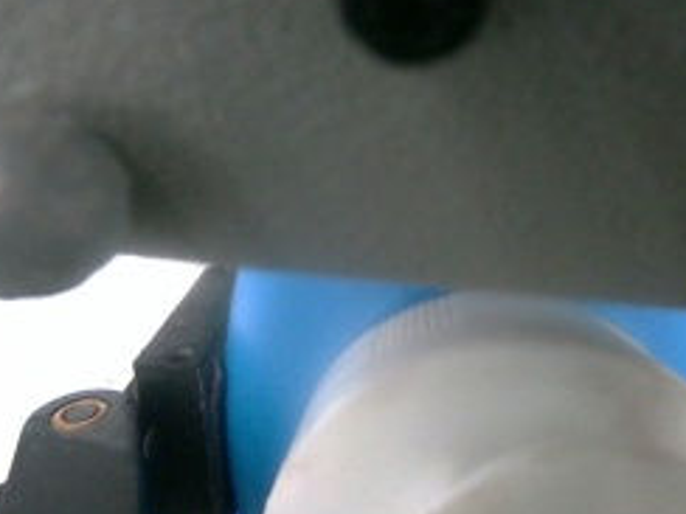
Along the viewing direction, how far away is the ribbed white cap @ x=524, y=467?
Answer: 0.049 m
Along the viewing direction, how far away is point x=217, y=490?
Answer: 0.077 m
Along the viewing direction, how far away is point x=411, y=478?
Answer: 0.052 m
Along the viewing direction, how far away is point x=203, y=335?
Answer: 0.080 m
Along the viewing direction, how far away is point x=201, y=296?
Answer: 0.089 m
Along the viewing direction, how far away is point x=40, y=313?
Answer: 0.341 m
